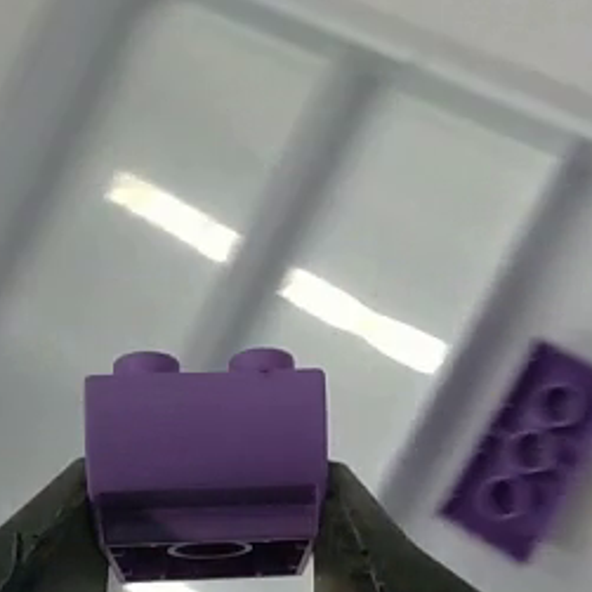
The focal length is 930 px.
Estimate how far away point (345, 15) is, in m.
0.337
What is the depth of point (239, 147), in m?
0.343
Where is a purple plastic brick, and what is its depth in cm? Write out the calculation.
Pixel: (204, 461)
Edge pixels: (88, 468), (326, 462)
Span in the image = √((326 − 88)² + (468 − 462)²) = 238 px
Actual span ≈ 3.3 cm
Distance = focal length × actual span / span in the image = 930 × 3.3 / 238 = 12.9 cm
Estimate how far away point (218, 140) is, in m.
0.346
